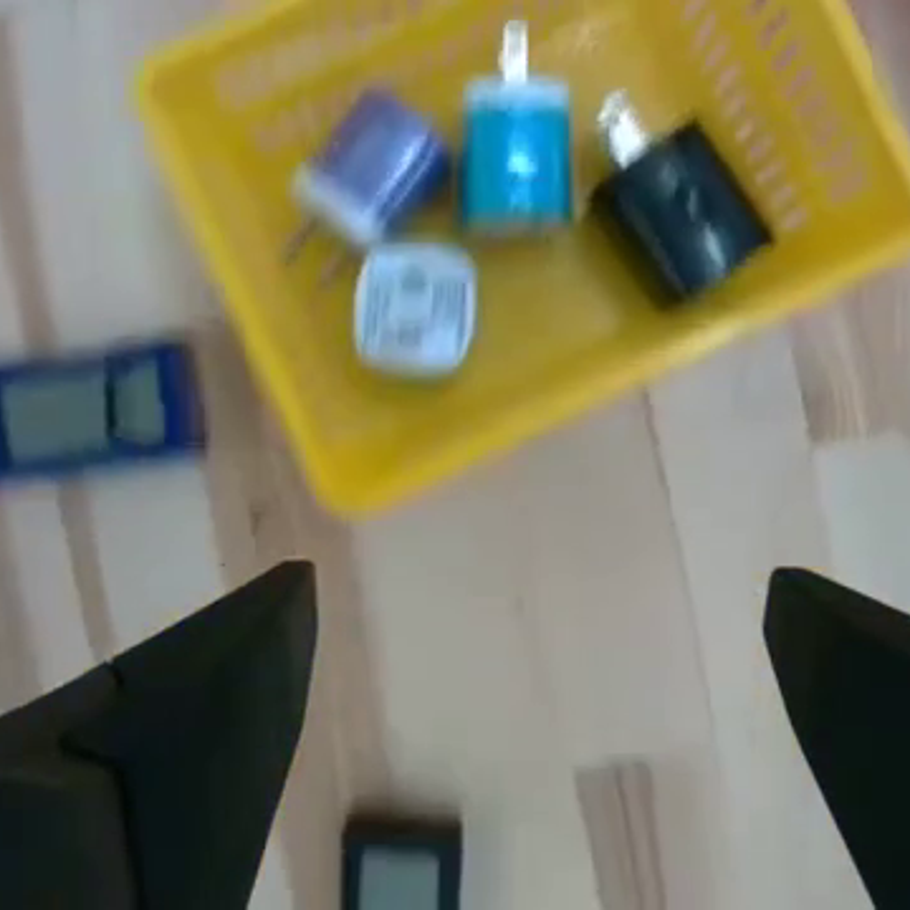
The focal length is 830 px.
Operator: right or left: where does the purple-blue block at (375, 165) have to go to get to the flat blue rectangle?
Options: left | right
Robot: left
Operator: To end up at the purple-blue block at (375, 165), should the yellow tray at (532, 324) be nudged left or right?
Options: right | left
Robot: left
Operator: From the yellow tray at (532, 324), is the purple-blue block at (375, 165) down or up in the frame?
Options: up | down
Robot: up
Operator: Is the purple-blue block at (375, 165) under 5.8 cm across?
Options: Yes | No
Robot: Yes
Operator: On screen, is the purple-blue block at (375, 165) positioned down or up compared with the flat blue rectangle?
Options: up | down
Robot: up
